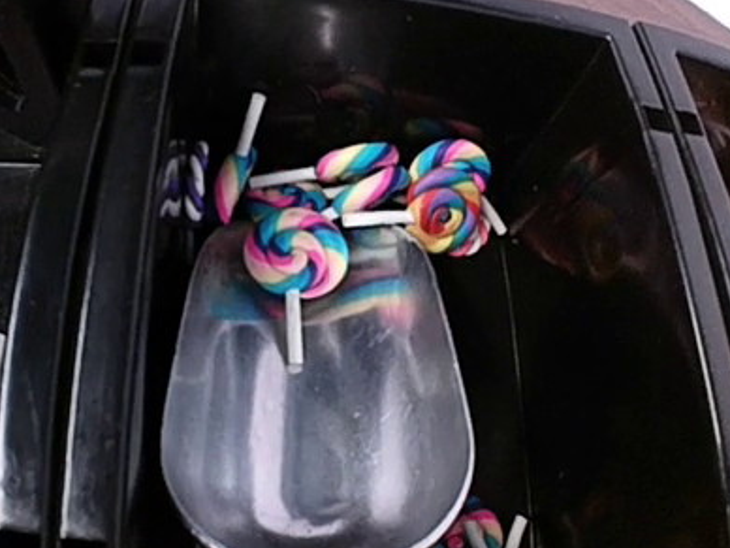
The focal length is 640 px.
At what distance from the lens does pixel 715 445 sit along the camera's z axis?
0.339ft

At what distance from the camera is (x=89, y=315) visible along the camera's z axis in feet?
0.29

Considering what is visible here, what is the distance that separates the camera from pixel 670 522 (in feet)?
0.37

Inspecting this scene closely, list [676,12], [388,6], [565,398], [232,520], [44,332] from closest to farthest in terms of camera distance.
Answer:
[44,332] → [232,520] → [388,6] → [565,398] → [676,12]

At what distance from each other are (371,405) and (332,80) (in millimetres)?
78

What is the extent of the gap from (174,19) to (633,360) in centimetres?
12.0

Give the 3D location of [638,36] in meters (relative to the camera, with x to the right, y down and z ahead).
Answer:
(0.071, -0.060, 0.147)

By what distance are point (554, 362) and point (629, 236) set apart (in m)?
0.04

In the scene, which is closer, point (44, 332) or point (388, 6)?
point (44, 332)

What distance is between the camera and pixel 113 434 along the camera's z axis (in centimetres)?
8.2

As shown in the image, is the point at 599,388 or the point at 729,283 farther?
the point at 599,388

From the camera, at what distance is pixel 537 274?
18.2 centimetres

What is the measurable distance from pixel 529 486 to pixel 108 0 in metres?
0.16

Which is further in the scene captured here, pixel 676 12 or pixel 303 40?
pixel 676 12

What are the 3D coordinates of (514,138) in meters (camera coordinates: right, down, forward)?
(0.043, -0.038, 0.177)

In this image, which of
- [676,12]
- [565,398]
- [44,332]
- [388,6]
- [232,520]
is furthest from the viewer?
[676,12]

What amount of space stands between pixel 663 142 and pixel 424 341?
70 millimetres

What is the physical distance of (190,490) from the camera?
0.346 feet

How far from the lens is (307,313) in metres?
0.15

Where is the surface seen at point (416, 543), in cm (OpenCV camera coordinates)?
(0.9, 4.5, 10.2)

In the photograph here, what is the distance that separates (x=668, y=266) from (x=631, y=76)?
48 mm

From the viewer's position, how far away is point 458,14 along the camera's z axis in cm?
13.7

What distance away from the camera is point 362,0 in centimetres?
13.2
